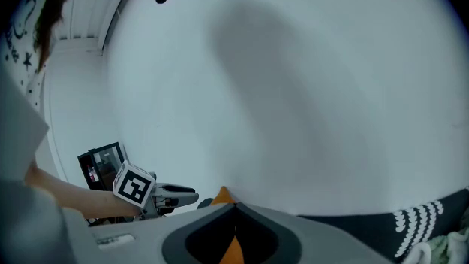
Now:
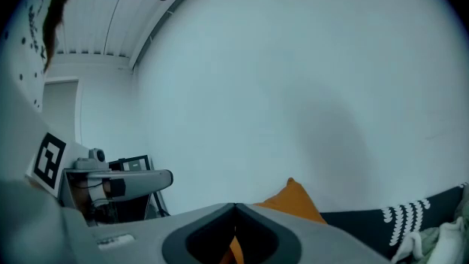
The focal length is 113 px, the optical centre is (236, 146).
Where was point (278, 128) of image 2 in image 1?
[250, 89]
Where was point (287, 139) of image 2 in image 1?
[266, 106]
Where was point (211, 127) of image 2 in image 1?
[166, 99]
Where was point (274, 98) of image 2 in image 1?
[244, 42]
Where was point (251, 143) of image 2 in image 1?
[212, 115]
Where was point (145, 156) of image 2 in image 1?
[117, 144]
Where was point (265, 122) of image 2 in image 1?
[231, 81]
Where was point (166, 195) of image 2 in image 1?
hidden
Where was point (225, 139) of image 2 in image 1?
[181, 113]
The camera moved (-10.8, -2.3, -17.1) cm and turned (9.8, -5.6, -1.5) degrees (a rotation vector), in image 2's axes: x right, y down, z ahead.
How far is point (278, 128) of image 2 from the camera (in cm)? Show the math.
Same point in image 1: (250, 89)
Lens distortion: small
Corrected for the turn = (250, 89) rotated by (-9.8, 5.6, 1.5) degrees = (261, 111)
Shift in x = 261 - 278 = -17 px
Pixels from centre = 261 - 236 = 25 px
Depth = (focal length · move right - pixels from centre · move ahead) / shift = (113 · (-10.8) - 25 · (-17.1)) / (-17) = (-1220.4 - (-427.5)) / (-17) = -792.9 / (-17) = 46.6 cm
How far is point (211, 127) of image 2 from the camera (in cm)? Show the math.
Same point in image 1: (166, 99)
Lens distortion: too large to triangulate
Depth by eye ≈ 65.3 cm
